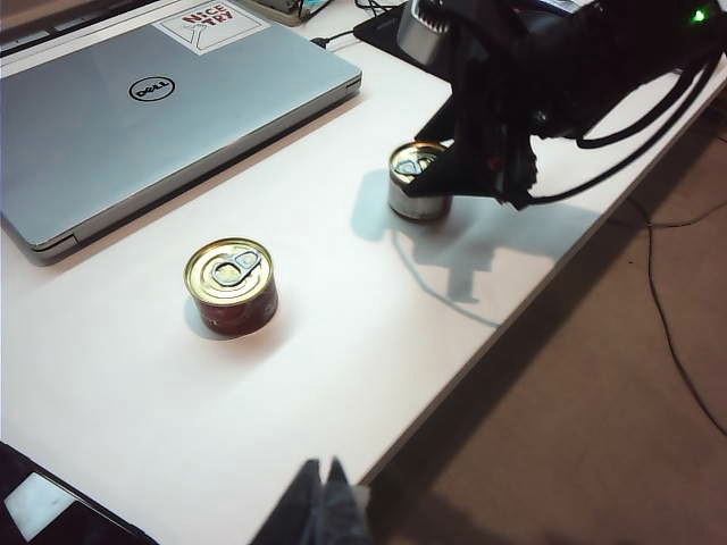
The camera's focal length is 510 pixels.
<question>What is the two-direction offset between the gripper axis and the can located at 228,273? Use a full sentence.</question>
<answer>The sideways and vertical offset from the gripper's axis to the can located at 228,273 is 8.3 cm left and 7.6 cm down.</answer>
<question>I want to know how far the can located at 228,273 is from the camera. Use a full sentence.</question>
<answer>The can located at 228,273 is at a depth of 32.1 cm.</answer>
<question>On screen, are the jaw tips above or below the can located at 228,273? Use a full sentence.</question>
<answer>The jaw tips appear below the can located at 228,273 in the photo.</answer>
